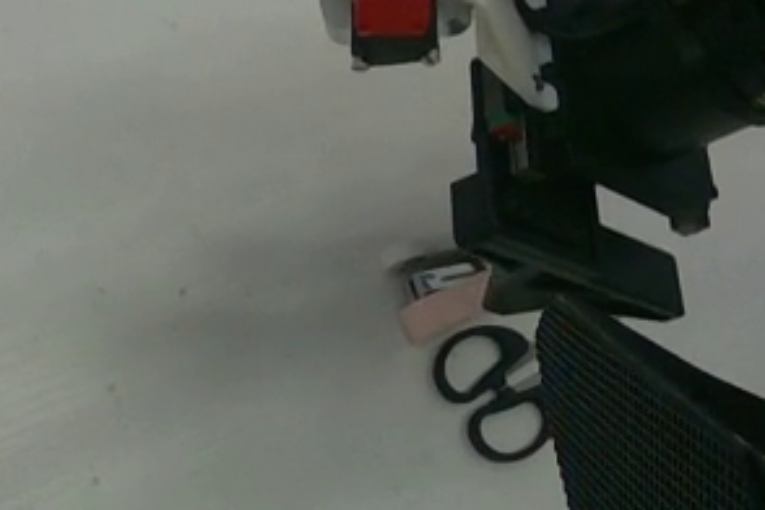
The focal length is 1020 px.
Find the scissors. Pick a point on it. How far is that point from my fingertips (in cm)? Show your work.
Where the fingertips would meet: at (222, 370), depth: about 14.8 cm
Scissors: at (513, 349), depth: about 45.1 cm
Forward = object depth - fingertip depth = 45.1 - 14.8 = 30.3 cm
Right of the fingertips: about 11.3 cm
Down from the fingertips: about 4.1 cm
Total distance = sqrt(forward^2 + right^2 + down^2) = sqrt(30.3^2 + 11.3^2 + 4.1^2) = 32.6 cm
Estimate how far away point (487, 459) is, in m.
0.426
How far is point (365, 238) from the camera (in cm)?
45.7
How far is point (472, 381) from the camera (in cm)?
44.0
